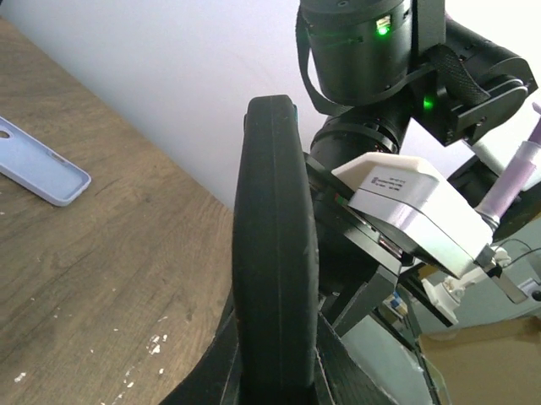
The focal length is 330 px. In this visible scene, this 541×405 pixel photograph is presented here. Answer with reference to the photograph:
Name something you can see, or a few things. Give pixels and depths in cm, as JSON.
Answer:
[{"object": "pale lilac case", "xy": [38, 168], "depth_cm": 42.7}]

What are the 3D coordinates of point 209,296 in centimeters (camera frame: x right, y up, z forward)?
(-9.7, -13.7, 49.7)

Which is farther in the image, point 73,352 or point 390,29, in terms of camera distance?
point 73,352

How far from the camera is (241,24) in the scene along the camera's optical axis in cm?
62.8

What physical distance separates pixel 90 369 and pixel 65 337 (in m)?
0.040

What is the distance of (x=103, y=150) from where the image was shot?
21.72 inches

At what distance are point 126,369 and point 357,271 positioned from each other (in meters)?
0.284

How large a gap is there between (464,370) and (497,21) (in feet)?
10.447

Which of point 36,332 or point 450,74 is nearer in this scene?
point 450,74

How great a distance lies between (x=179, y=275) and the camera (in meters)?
0.482

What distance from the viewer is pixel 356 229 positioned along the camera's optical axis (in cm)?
17.9

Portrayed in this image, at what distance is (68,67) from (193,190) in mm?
375

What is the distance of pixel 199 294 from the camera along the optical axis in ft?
1.600

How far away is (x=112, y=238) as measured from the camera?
441mm

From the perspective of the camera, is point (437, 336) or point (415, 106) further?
point (437, 336)

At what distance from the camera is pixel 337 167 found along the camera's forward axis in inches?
7.74

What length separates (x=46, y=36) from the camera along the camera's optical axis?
2.197ft

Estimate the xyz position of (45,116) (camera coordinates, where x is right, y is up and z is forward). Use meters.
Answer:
(-0.355, 0.138, 0.508)
